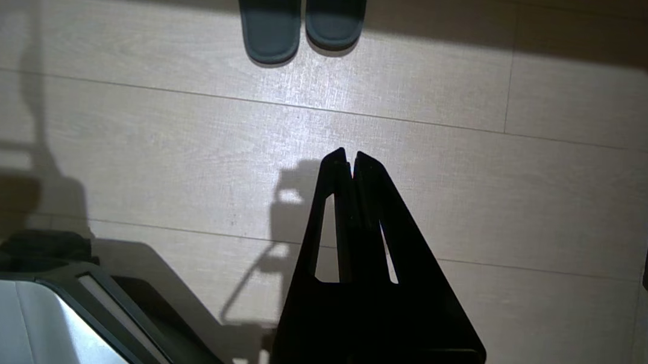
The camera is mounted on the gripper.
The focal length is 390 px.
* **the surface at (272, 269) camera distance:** 0.563m.
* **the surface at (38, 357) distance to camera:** 0.312m.
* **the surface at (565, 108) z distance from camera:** 0.581m.
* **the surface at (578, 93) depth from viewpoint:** 0.582m.
